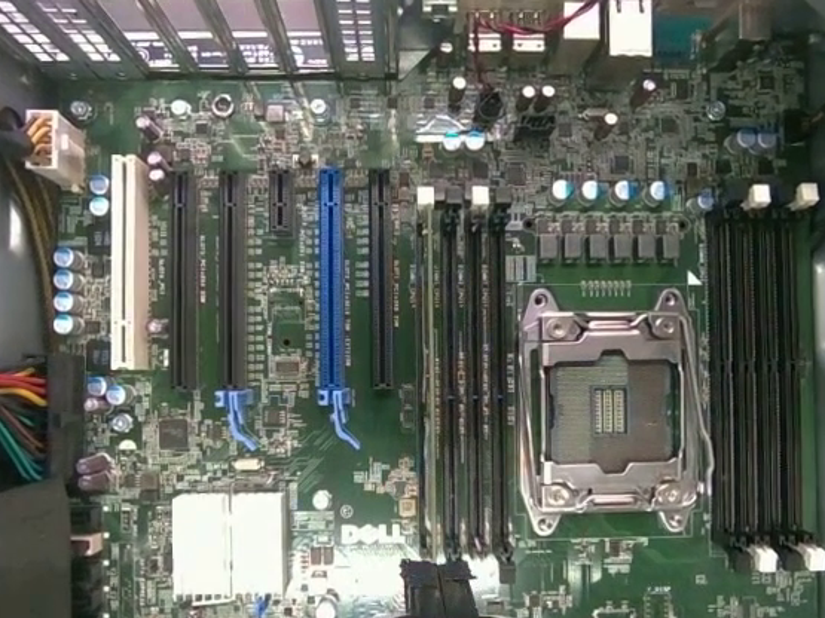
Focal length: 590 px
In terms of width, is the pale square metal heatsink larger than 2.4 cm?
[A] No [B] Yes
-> B
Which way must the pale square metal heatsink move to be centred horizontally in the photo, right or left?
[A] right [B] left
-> A
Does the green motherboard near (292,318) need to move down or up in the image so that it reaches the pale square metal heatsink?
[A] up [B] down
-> B
